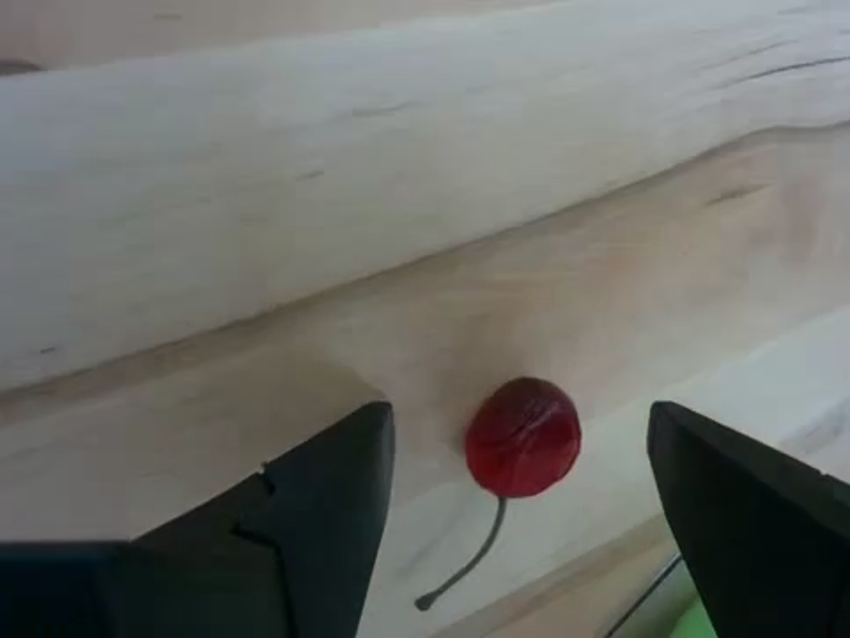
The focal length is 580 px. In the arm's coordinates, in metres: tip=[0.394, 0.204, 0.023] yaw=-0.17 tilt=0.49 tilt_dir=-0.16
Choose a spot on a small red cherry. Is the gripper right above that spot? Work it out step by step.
Small red cherry: at (523, 436)
Going straight down, the gripper lands at: (519, 421)
Offset right in the picture ≈ 0.000 m
Offset up in the picture ≈ -0.003 m
Picture right, in the arm's axes = (cos(yaw), sin(yaw)) = (cos(-0.17), sin(-0.17)) = (0.986, -0.169)
Picture up, in the arm's axes = (-sin(yaw), cos(yaw)) = (0.169, 0.986)
Move = offset right × picture right + offset up × picture up = 0.000 × (0.986, -0.169) + (-0.003) × (0.169, 0.986) = (-0.001, -0.003) m
New position = tip + move = (0.394, 0.204) + (-0.001, -0.003) = (0.393, 0.201) m
Distance to move = √((-0.001)² + (-0.003)²) = 0.003 m
Lined up (within 0.02 m)? 0.003 < 0.02, so yes
